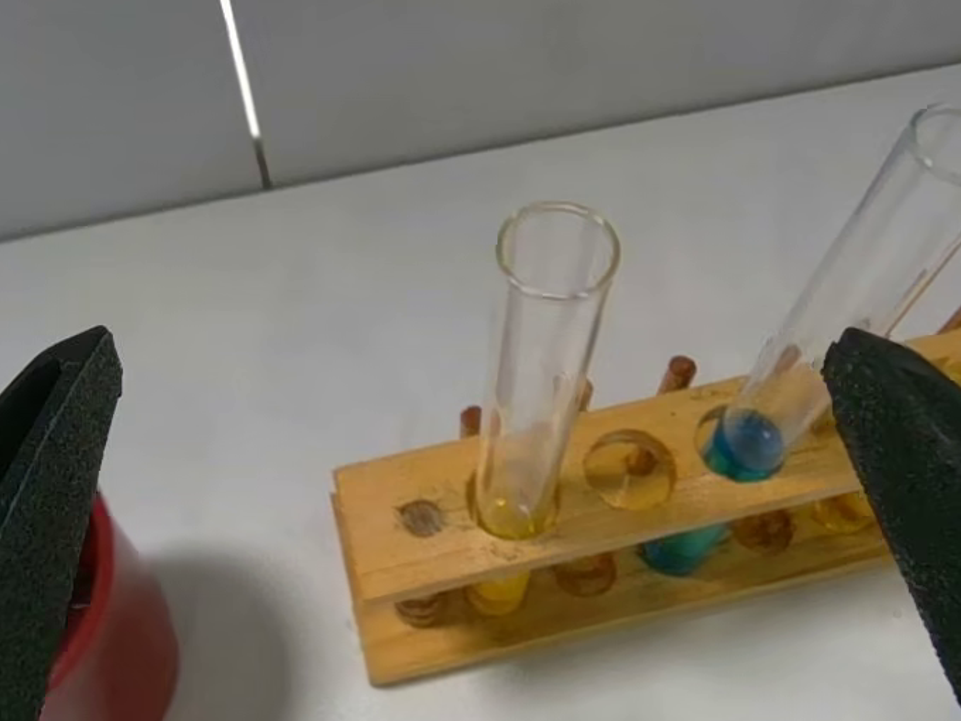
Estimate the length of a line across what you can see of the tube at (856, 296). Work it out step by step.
True size ≈ 1.8 cm
Edges: (819, 265), (893, 326)
Size in pixels = sqrt((893 - 819)^2 + (326 - 265)^2) = 96 px
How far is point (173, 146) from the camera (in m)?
0.378
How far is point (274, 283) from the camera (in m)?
0.377
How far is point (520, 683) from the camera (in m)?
0.287
